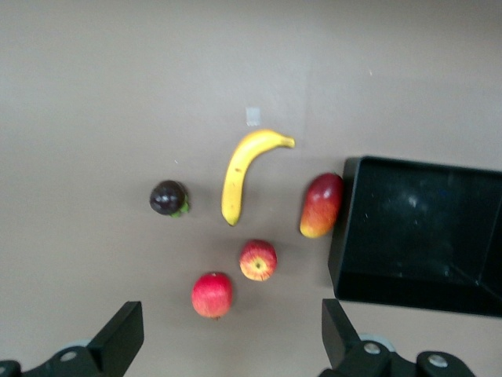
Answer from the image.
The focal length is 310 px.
gap between jaw tips and the banana? In mm, please.

383 millimetres

gap between jaw tips and the red-yellow apple at (212, 292)? In mm, please.

397 millimetres

